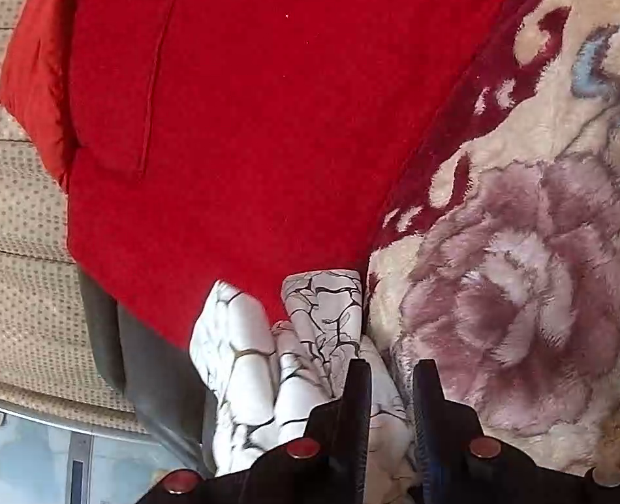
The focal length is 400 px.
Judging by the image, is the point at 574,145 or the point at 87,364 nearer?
the point at 574,145

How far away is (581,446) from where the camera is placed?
0.347 feet

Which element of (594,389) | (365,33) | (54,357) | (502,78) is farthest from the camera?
(54,357)

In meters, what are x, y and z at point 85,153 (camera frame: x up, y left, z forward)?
(0.167, 0.395, 0.603)

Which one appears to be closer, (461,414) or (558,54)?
(461,414)

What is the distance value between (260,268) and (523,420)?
0.41 m

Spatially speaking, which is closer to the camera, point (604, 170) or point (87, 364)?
point (604, 170)

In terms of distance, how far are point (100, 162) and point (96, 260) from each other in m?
0.19

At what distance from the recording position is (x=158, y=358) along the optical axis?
0.78 metres

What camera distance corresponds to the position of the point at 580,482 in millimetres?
57

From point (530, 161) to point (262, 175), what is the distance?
0.32 m

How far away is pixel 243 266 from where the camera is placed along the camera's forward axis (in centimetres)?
52.3

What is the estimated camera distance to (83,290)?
0.82 meters

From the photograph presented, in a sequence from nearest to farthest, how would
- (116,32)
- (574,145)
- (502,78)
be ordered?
(574,145) → (502,78) → (116,32)

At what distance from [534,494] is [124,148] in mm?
616

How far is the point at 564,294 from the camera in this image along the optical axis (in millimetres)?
138

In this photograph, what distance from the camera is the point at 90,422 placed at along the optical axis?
1235mm

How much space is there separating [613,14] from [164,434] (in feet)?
4.50

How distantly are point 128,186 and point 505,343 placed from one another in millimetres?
577

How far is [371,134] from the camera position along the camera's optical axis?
361mm

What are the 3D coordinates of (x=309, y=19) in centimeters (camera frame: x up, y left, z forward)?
(22.4, 0.9, 34.3)

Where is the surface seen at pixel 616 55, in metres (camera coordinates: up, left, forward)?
(0.092, -0.132, 0.125)

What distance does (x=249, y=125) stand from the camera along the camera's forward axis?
0.43m
